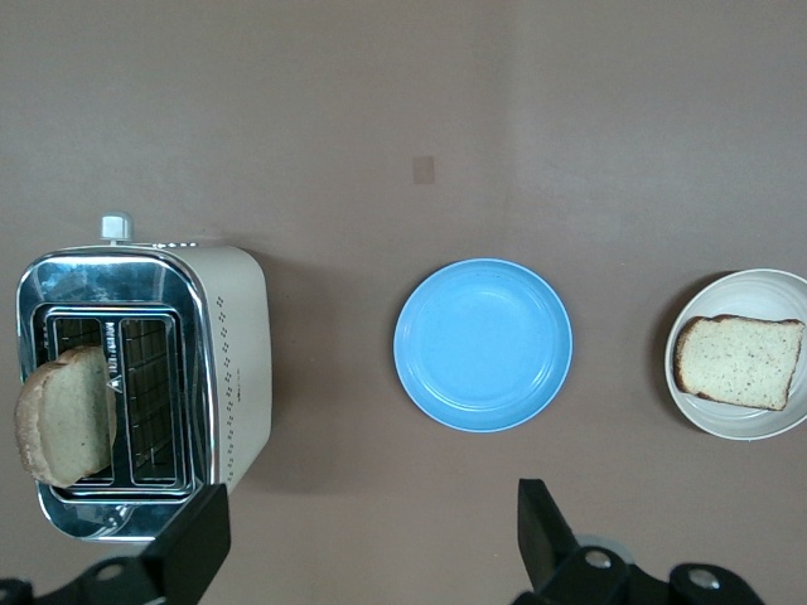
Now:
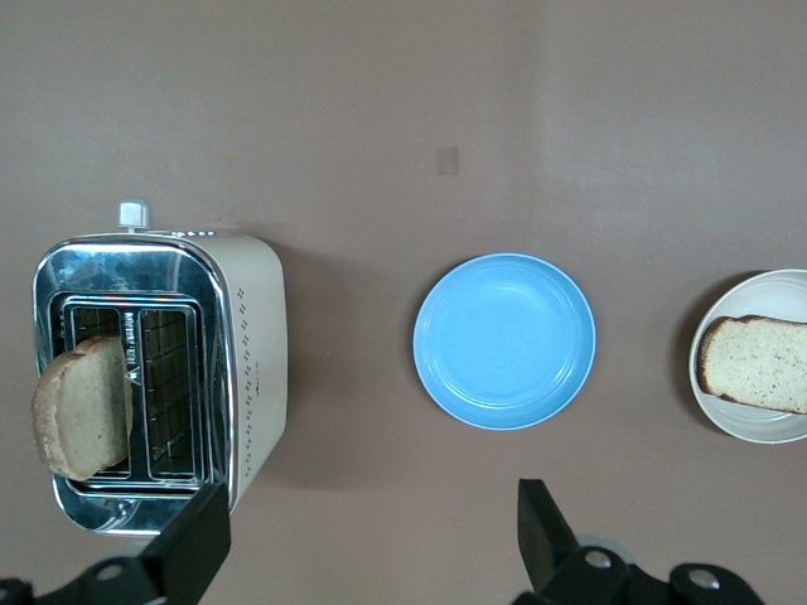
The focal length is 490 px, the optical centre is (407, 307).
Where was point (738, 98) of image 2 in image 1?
[703, 105]
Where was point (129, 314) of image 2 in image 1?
[110, 324]
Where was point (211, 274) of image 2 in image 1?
[189, 283]
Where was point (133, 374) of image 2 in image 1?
[114, 382]
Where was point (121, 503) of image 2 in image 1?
[105, 510]
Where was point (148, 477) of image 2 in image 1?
[131, 483]
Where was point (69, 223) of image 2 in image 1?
[55, 237]
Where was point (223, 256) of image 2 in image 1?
[203, 266]
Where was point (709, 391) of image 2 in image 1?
[685, 390]
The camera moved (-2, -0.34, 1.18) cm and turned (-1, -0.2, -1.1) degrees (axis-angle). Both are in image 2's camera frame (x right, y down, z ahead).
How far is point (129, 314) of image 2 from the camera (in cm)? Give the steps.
Match in image 1: (110, 324)
Lens distortion: small
With the camera's turn undone = (110, 324) rotated by (1, 0.2, 1.1) degrees = (112, 310)
Parallax in x = 112 - 129 = -17 px
Pixels from centre = 112 - 407 = -295 px
Depth = (focal length × move right - pixels from centre × move ahead) / parallax = (490 × (-2) - (-295) × 1.18) / (-17) = (-980 - (-348.1)) / (-17) = -631.9 / (-17) = 37.2 cm
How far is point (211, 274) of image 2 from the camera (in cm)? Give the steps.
Match in image 1: (189, 283)
Lens distortion: small
With the camera's turn undone = (189, 283) rotated by (1, 0.2, 1.1) degrees = (191, 270)
Parallax in x = 191 - 211 = -20 px
Pixels from centre = 191 - 407 = -216 px
Depth = (focal length × move right - pixels from centre × move ahead) / parallax = (490 × (-2) - (-216) × 1.18) / (-20) = (-980 - (-254.88)) / (-20) = -725.12 / (-20) = 36.3 cm
